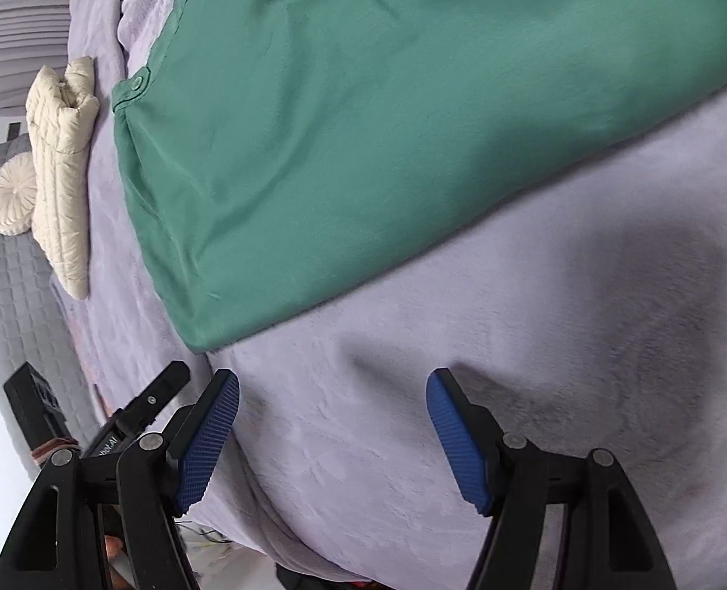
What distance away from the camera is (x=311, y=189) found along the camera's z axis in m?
0.151

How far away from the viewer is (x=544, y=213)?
97mm

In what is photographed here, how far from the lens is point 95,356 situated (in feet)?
2.118

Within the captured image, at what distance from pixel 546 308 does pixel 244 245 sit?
164 millimetres

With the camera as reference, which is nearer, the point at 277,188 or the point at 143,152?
the point at 277,188

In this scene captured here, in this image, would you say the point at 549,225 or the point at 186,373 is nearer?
the point at 549,225

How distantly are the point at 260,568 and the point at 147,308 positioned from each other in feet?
4.921

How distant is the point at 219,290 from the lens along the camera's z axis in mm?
217

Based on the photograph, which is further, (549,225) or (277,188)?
(277,188)

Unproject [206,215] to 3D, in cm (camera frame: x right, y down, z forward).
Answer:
(-10.8, -5.5, 20.7)

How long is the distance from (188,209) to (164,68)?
14.0 cm

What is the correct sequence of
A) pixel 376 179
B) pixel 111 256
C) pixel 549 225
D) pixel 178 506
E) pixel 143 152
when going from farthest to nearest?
pixel 111 256 → pixel 143 152 → pixel 376 179 → pixel 549 225 → pixel 178 506

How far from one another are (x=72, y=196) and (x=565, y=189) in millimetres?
561

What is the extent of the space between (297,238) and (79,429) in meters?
1.298

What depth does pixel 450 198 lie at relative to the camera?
0.367ft

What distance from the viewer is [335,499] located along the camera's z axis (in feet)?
0.654

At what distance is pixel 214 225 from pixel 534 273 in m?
0.191

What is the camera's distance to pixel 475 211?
4.30 inches

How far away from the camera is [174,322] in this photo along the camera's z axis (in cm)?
25.5

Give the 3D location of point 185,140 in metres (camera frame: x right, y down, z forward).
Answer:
(-0.129, -0.115, 0.201)

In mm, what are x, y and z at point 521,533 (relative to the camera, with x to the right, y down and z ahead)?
(32, 46, 47)

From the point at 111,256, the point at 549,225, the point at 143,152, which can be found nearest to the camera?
the point at 549,225

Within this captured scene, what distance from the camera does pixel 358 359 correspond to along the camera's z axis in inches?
6.12
